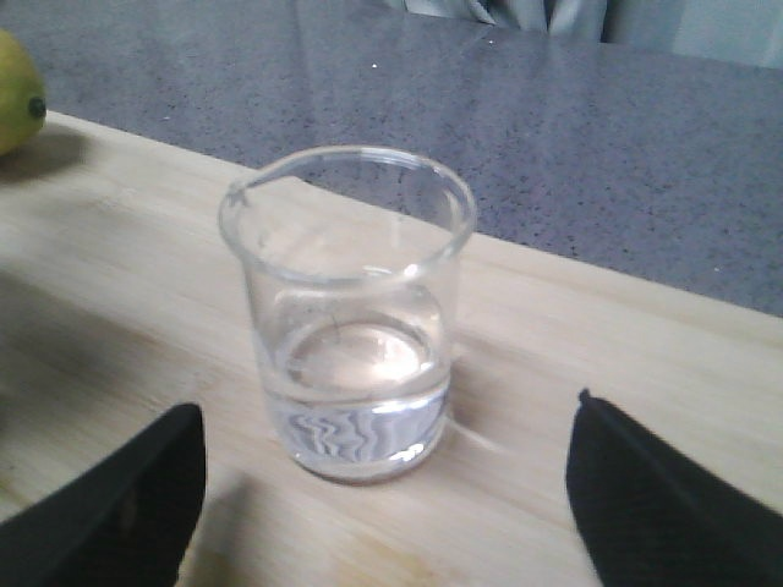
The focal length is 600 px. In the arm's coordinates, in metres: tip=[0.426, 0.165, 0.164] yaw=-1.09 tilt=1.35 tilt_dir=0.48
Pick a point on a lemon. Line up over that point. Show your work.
Lemon: pixel (22, 103)
Spot straight below the gripper: (400, 527)
Offset right in the picture ≈ -0.142 m
Offset up in the picture ≈ 0.154 m
Picture right, in the arm's axes = (cos(yaw), sin(yaw)) = (cos(-1.09), sin(-1.09)) = (0.462, -0.887)
Picture up, in the arm's axes = (-sin(yaw), cos(yaw)) = (0.887, 0.462)
Move = offset right · picture right + offset up · picture up = -0.142 · (0.462, -0.887) + 0.154 · (0.887, 0.462) = (0.071, 0.197) m
Goal = tip + move = (0.426, 0.165) + (0.071, 0.197) = (0.497, 0.362) m
Length of the move = √(0.071² + 0.197²) = 0.209 m
Lined up before the move (within 0.02 m)? 0.209 ≥ 0.02, so no
